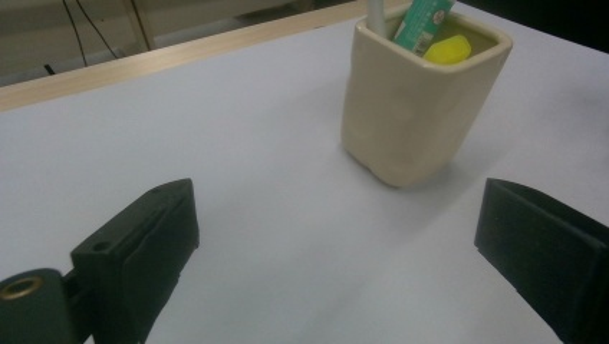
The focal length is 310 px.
Quick check: the yellow cap at pixel 448,52 wider than 2.7cm? no
Camera distance of the cream square cup at pixel 415,99, in cm? Round it. Number only. 18
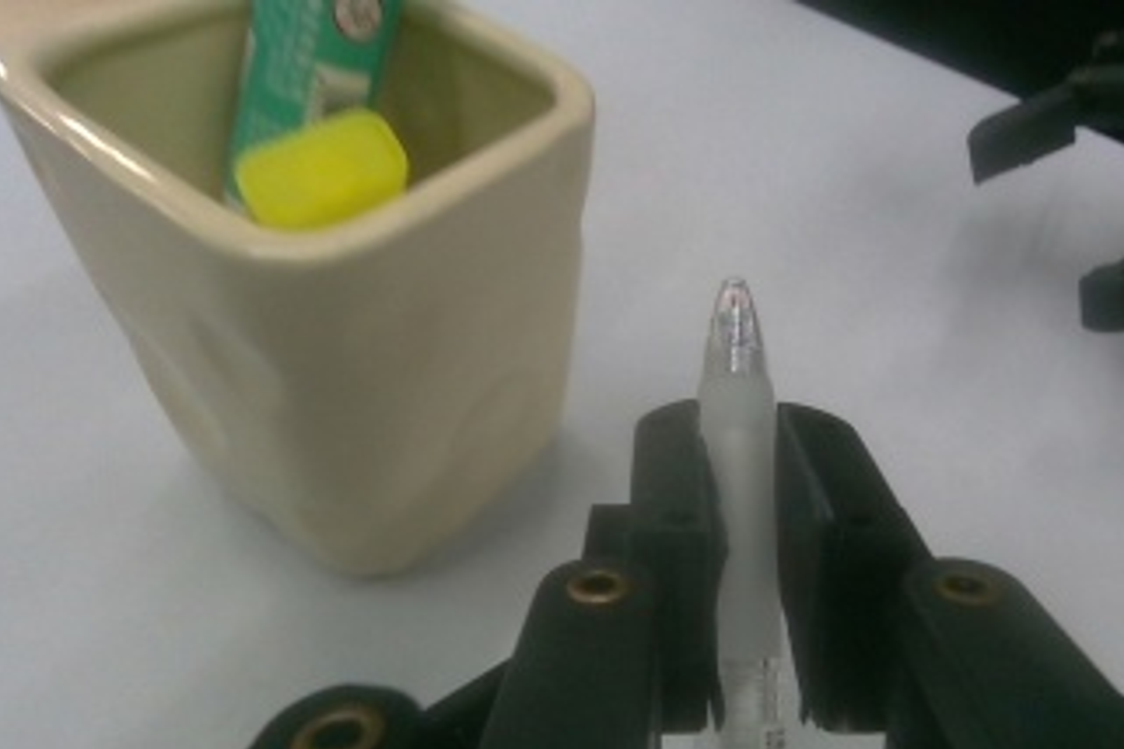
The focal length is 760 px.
Camera distance of the cream square cup at pixel 351,348, in cm? Round it. Number only. 12
